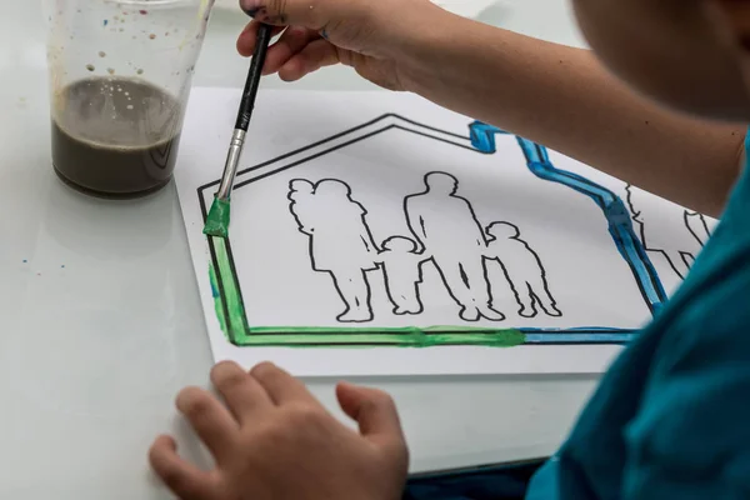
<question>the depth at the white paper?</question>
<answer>Approximately 23.9 in.</answer>
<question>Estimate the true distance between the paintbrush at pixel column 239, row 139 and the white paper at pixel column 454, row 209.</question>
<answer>Best guess: 4.0 in.</answer>
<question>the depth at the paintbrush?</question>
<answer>22.9 in, roughly.</answer>
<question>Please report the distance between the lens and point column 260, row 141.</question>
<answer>Roughly 24.4 in from the viewpoint.</answer>
